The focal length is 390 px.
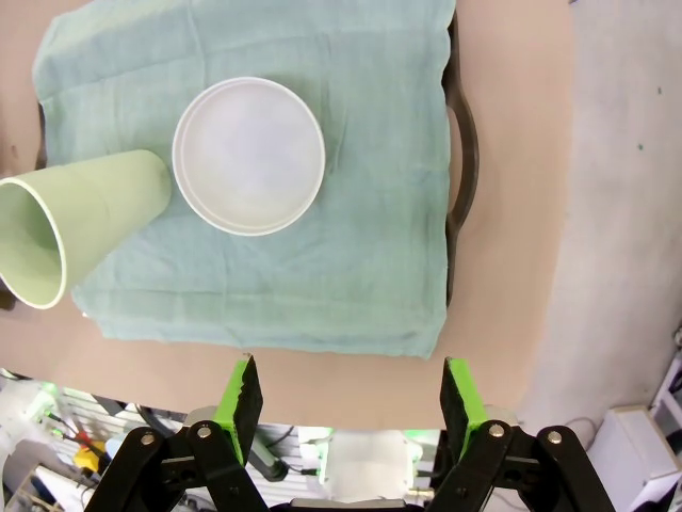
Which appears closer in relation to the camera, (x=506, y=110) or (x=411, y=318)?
(x=506, y=110)

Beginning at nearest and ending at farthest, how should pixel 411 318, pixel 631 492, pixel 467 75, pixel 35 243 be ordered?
1. pixel 35 243
2. pixel 467 75
3. pixel 411 318
4. pixel 631 492

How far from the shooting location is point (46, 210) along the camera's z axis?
0.557ft

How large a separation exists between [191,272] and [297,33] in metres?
0.23

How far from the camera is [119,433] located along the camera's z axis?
2.289 ft

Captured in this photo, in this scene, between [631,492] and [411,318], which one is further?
[631,492]

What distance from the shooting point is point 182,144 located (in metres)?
0.27

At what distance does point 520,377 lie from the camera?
1.269 ft

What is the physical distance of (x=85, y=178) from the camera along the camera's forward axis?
0.21 meters

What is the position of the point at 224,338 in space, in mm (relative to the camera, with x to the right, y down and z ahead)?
(-123, 78, 385)

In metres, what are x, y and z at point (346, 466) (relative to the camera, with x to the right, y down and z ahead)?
(0.005, 0.316, 0.551)

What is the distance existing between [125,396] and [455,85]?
1.760ft

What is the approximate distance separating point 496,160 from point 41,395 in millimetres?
992

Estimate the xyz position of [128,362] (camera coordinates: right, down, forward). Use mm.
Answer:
(-272, 125, 431)

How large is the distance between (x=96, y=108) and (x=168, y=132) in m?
0.09

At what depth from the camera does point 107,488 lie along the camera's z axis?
0.238 feet

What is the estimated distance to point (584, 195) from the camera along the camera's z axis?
115.7 cm

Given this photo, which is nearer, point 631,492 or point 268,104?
point 268,104

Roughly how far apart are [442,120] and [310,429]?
1.807 feet

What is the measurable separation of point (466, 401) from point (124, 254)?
1.190 feet

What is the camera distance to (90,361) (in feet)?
1.45

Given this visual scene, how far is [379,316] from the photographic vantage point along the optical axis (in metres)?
0.34

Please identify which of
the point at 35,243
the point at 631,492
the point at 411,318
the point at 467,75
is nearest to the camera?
the point at 35,243
